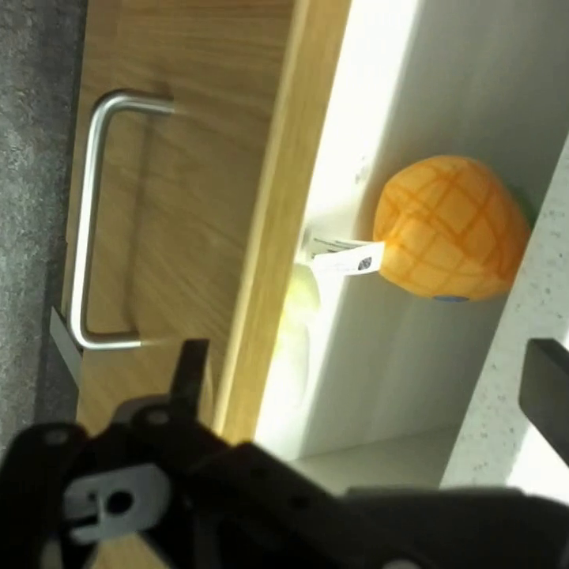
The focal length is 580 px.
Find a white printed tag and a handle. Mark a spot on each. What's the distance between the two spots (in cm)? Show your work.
White printed tag: pixel (339, 255), depth ≈ 34.9 cm
Handle: pixel (114, 338), depth ≈ 31.8 cm
Gap in the image plane ≈ 13.6 cm
Depth gap = 34.9 - 31.8 = 3.1 cm
Total distance = √(gap in the image plane² + depth gap²) = √(13.6² + 3.1²) = 13.9 cm
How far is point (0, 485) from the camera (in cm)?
9.6
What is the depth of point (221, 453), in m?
0.098
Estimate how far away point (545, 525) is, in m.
0.089
